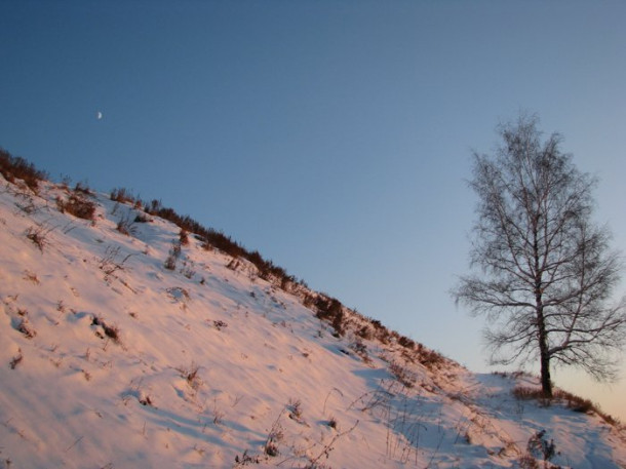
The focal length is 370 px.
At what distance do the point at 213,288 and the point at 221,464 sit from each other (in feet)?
16.0

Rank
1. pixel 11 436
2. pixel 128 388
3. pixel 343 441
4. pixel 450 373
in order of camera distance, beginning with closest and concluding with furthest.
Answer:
pixel 11 436 → pixel 128 388 → pixel 343 441 → pixel 450 373

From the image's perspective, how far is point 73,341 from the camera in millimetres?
3443

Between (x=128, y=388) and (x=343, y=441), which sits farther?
(x=343, y=441)

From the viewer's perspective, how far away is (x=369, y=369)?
25.7 feet

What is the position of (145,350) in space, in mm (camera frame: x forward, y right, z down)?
(4031, -1846, 1276)

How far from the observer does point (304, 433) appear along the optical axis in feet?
13.5

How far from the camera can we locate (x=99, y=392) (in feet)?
9.95

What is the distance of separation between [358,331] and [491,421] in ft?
12.7

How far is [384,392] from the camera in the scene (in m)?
6.85

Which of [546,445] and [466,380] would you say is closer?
[546,445]

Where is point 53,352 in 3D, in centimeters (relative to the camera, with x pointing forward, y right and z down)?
(315, -223, 101)

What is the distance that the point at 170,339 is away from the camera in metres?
4.61

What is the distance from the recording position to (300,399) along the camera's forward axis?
497 cm

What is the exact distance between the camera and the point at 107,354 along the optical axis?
3.57 m

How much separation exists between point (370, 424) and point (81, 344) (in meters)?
3.98

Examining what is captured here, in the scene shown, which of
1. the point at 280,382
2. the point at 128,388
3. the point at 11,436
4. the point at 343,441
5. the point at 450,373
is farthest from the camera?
the point at 450,373

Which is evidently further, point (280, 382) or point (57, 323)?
point (280, 382)

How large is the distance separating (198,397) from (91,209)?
576 centimetres

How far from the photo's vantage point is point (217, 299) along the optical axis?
281 inches

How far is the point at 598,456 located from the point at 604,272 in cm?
578

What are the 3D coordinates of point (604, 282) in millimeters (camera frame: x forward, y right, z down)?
(10617, 8459, 1397)

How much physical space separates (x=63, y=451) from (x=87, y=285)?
2.60 metres
